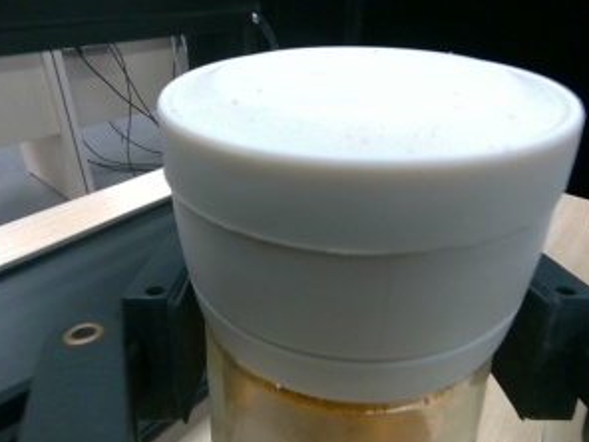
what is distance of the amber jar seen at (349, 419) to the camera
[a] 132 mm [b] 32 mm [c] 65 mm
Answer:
c
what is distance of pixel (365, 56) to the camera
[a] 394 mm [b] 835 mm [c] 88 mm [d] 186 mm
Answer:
c
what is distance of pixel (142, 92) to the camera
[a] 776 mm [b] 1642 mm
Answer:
b
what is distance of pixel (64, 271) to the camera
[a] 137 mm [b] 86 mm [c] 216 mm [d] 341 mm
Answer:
d
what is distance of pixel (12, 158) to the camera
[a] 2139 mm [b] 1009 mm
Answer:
a
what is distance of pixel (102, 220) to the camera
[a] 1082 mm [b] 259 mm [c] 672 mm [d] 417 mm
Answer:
d
